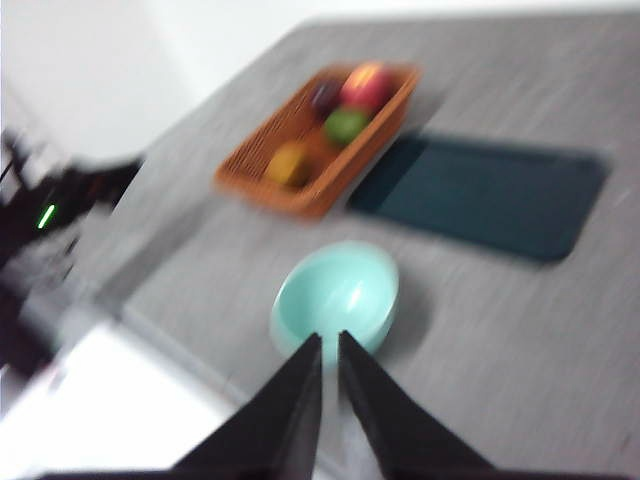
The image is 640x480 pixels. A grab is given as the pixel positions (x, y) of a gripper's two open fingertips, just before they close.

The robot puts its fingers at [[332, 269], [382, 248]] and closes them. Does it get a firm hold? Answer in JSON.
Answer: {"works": false, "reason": "finger_hits_object"}

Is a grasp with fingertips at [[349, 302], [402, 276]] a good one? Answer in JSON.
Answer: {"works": true}

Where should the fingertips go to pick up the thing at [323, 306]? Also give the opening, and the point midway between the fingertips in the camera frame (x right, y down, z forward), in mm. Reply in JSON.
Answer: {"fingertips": [[357, 309], [409, 316]], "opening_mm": 52, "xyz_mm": [52, 70, 427]}

